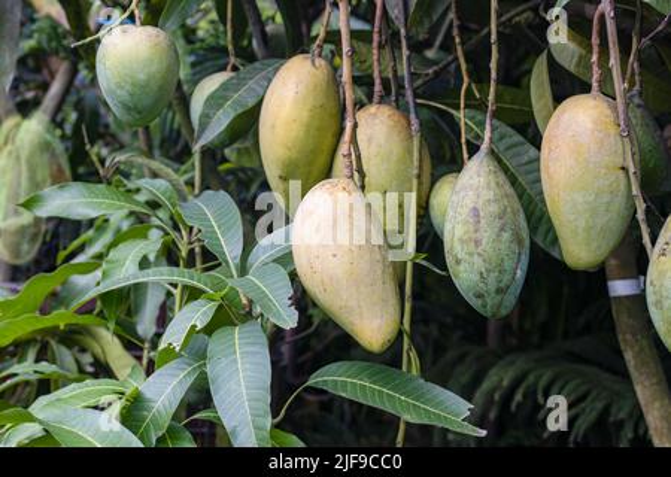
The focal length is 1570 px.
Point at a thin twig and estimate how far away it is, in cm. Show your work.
Pixel: (597, 49)
Edges: (595, 93), (600, 5)
Size in the image = sqrt((600 - 595)^2 + (93 - 5)^2) = 88 px
Actual size: about 6.5 cm
Depth = focal length * actual size / size in the image = 1570 * 6.5 / 88 = 116.0 cm
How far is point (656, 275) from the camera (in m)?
1.050
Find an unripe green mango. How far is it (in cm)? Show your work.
Pixel: (586, 179)
Edges: (582, 94), (591, 269)
Size in the image = sqrt((591 - 582)^2 + (269 - 94)^2) = 175 px
Actual size: about 12.3 cm
Depth = focal length * actual size / size in the image = 1570 * 12.3 / 175 = 110.3 cm
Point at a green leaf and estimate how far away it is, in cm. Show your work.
Pixel: (395, 394)
Edges: (316, 371), (483, 431)
Size in the image = sqrt((483 - 316)^2 + (431 - 371)^2) = 177 px
Actual size: about 14.0 cm
Depth = focal length * actual size / size in the image = 1570 * 14.0 / 177 = 124.2 cm
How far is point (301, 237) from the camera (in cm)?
110.1
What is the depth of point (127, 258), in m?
1.528
